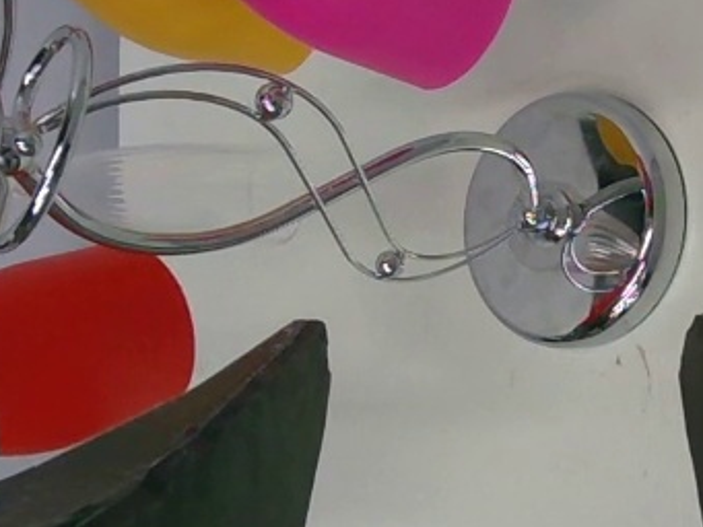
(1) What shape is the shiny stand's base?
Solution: The base is a round disc.
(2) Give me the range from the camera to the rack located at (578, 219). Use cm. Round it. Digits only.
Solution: 48
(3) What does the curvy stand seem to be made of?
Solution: It seems to be made of shiny, chrome-like metal.
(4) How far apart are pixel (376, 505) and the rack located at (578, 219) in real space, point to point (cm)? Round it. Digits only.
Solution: 26
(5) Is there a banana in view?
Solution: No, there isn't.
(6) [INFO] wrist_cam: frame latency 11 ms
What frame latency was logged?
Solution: 11 ms
